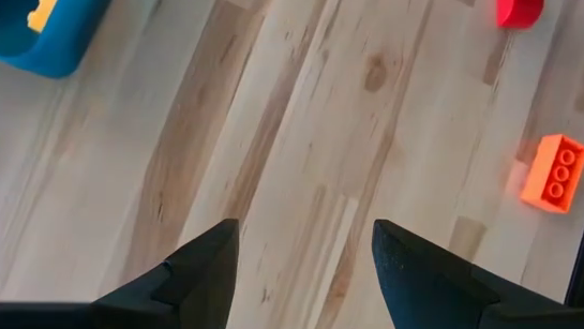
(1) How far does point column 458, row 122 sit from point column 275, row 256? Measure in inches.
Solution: 8.1 in.
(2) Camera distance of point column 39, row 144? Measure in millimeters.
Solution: 258 mm.
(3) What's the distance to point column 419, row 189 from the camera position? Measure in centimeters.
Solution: 31.4 cm.
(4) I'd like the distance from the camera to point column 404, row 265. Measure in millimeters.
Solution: 85 mm.
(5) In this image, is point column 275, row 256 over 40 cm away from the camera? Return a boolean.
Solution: False
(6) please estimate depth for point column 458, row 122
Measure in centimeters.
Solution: 32.4 cm.
